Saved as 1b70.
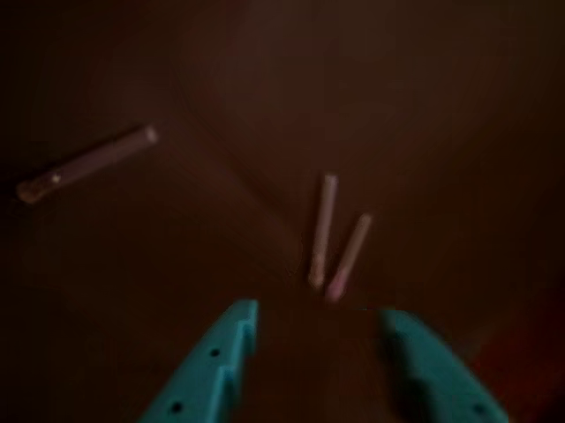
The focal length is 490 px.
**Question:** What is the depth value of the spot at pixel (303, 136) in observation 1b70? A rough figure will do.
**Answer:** 0.21 m

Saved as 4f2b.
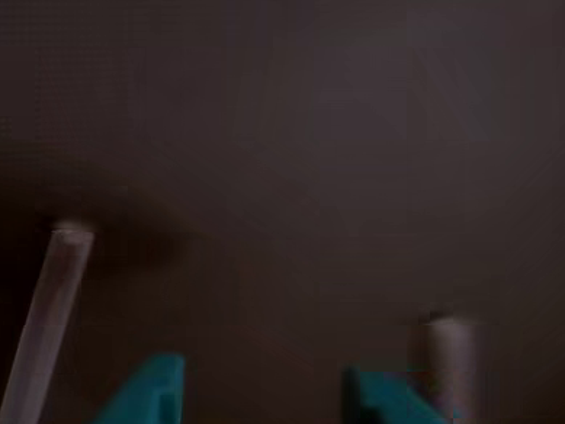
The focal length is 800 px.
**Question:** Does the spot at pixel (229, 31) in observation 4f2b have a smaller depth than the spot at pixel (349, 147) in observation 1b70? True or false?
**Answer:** True

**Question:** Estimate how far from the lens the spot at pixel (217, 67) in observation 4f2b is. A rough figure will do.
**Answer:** 0.17 m

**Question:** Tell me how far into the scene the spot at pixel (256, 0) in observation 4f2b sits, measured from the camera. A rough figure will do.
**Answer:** 0.16 m

